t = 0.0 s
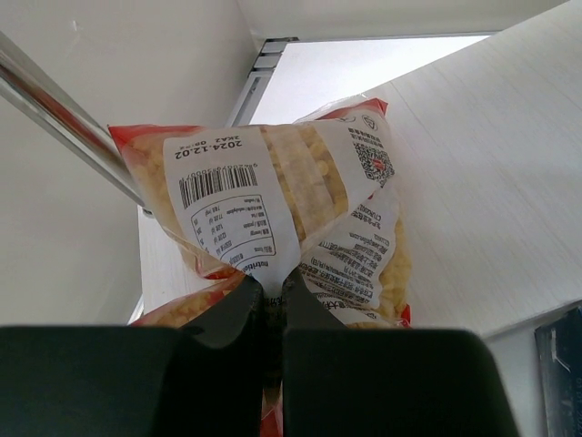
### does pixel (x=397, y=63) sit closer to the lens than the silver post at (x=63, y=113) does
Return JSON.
{"value": false}

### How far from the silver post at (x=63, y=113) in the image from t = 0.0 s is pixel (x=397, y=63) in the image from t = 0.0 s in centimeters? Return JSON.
{"value_cm": 32.8}

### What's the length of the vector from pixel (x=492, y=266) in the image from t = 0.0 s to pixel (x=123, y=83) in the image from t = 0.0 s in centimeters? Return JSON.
{"value_cm": 33.4}

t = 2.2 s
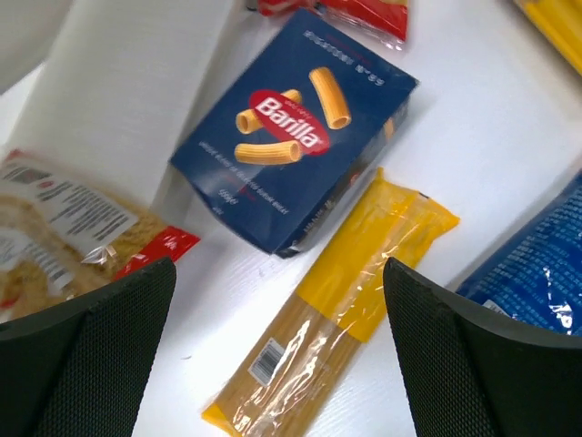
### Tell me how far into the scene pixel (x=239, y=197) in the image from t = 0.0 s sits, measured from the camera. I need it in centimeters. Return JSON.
{"value_cm": 13.6}

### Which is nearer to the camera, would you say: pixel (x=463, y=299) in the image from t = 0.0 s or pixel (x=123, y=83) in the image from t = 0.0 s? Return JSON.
{"value": "pixel (x=463, y=299) in the image from t = 0.0 s"}

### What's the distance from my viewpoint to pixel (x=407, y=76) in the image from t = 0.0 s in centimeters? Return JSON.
{"value_cm": 27.8}

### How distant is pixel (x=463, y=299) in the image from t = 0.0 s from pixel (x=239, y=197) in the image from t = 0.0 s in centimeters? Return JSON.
{"value_cm": 13.6}

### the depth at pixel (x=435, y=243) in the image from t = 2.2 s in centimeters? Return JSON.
{"value_cm": 34.3}

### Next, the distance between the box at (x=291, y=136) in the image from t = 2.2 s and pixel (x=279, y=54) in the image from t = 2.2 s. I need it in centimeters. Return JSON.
{"value_cm": 8.2}

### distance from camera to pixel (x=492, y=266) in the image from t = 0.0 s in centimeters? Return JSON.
{"value_cm": 19.6}

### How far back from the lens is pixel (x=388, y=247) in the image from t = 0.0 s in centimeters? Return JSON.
{"value_cm": 16.7}

